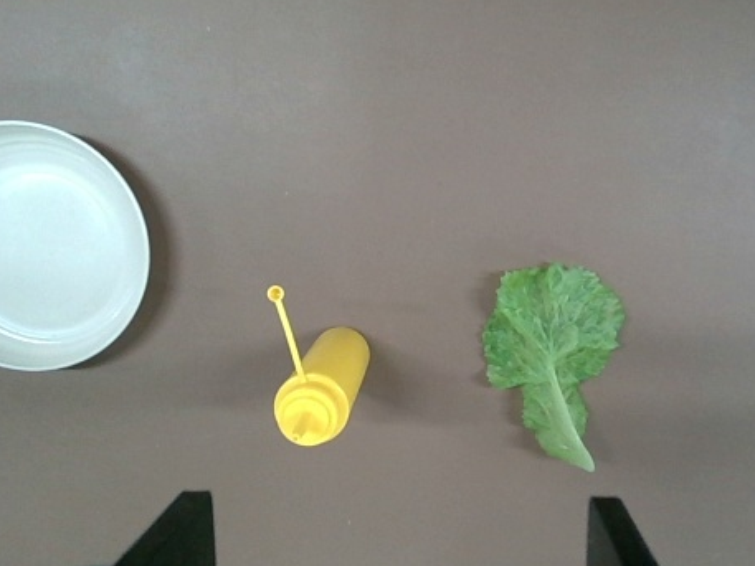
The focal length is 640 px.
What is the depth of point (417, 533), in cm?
56.8
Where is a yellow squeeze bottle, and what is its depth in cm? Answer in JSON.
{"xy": [318, 395], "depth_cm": 39.3}
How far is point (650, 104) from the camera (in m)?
0.518
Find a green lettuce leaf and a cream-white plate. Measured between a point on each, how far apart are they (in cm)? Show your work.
Green lettuce leaf: pixel (552, 329), depth ≈ 52.3 cm
Cream-white plate: pixel (32, 230), depth ≈ 51.8 cm
Difference across the image ≈ 43.3 cm
Depth difference = 52.3 − 51.8 = 0.5 cm
Straight-line distance = √(difference across the image² + depth difference²) = √(43.3² + 0.5²) = 43.3 cm
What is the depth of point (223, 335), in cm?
54.0
